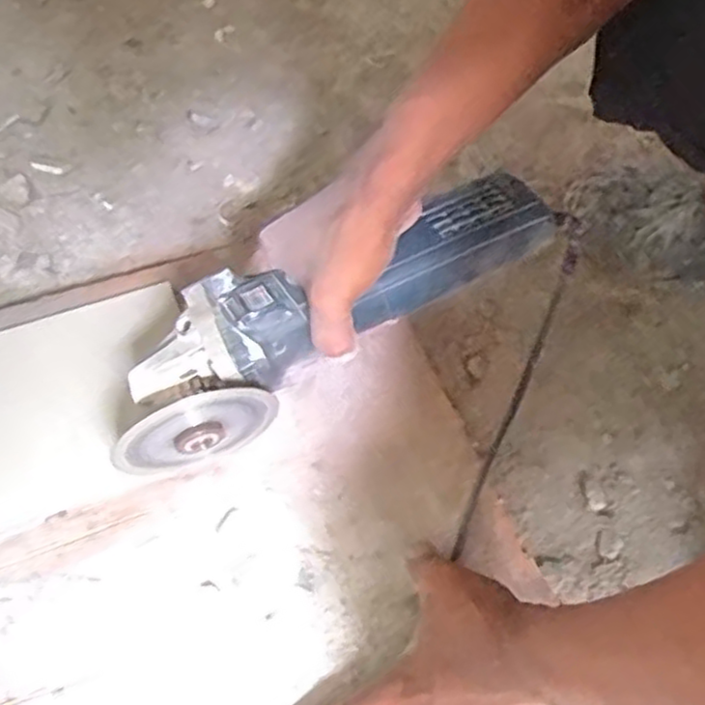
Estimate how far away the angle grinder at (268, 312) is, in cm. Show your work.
Edges: (113, 461), (525, 183)
True span: about 31.8 cm
Apparent span = sqrt((525 - 113)^2 + (461 - 183)^2) = 497 px
Focal length: about 730 px
Distance from the camera = focal length * true span / apparent span = 730 * 31.8 / 497 = 46.7 cm
